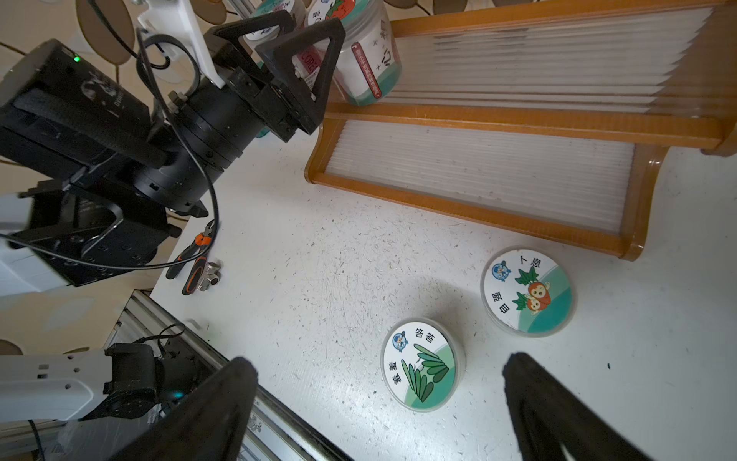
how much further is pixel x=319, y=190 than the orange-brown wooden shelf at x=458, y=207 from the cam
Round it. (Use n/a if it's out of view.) approximately 13 centimetres
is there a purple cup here no
